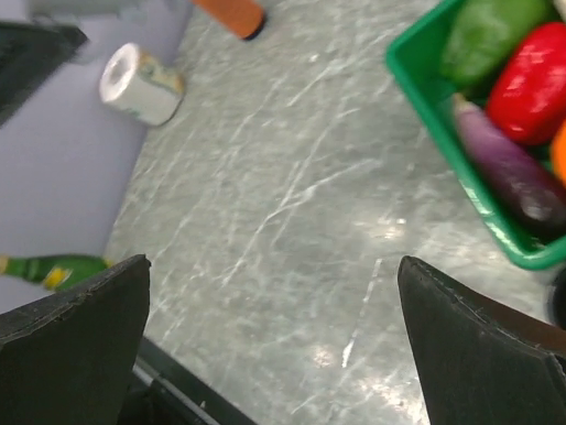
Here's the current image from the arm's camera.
- the surface at <532, 163> depth: 33 centimetres
- the surface at <226, 8> depth: 59 centimetres
- the surface at <379, 216> depth: 44 centimetres
- the surface at <327, 394> depth: 43 centimetres
- the surface at <561, 21> depth: 33 centimetres
- the surface at <475, 128> depth: 36 centimetres
- d(the surface at <327, 394>, the surface at <226, 8>): 50 centimetres
- the surface at <193, 314> depth value: 58 centimetres
